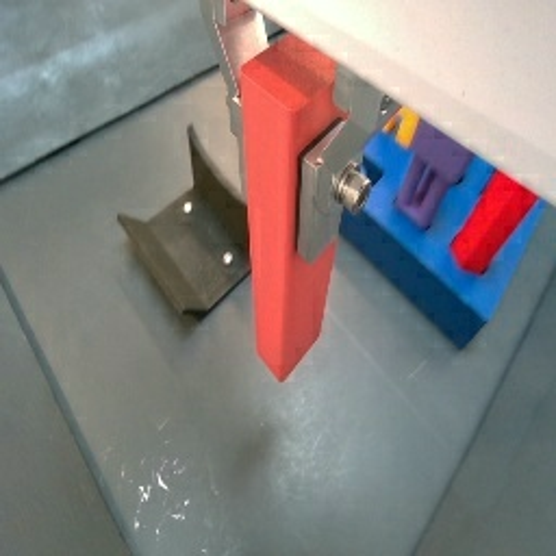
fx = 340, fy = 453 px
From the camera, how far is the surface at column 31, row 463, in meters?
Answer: 0.259
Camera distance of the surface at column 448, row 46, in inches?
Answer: 2.6
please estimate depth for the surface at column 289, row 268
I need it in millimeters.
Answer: 152
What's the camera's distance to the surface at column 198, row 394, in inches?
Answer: 12.9
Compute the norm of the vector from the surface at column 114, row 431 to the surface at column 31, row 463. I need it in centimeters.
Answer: 6.3
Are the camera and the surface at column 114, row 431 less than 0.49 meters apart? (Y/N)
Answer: Y.
